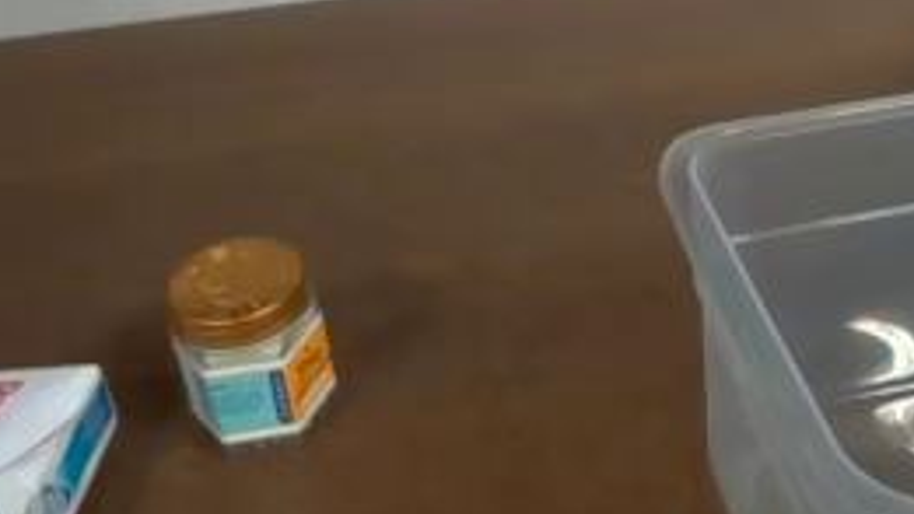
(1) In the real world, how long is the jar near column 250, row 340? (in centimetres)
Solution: 5.9 centimetres
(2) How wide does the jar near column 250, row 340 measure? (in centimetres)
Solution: 4.1 centimetres
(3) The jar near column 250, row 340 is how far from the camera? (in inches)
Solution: 12.5 inches
